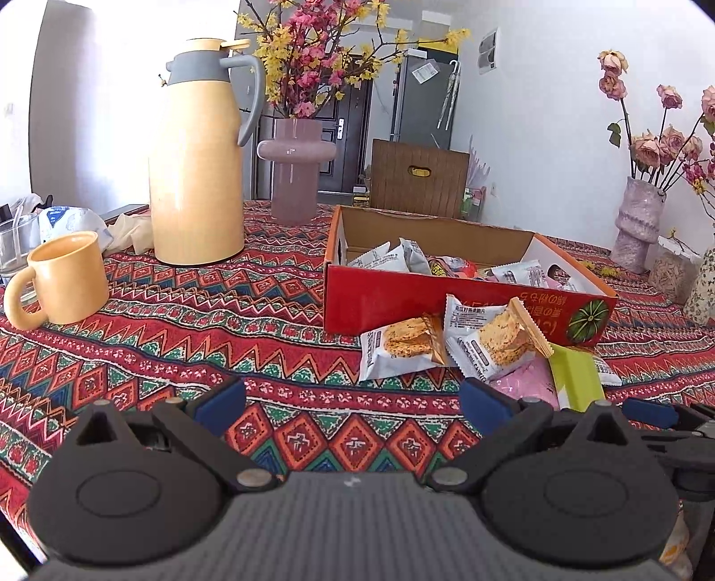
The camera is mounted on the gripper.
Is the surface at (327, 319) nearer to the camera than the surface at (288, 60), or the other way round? the surface at (327, 319)
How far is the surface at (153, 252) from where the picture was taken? 439 mm
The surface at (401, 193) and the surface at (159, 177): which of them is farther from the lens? the surface at (401, 193)
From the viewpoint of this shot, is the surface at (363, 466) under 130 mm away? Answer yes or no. no
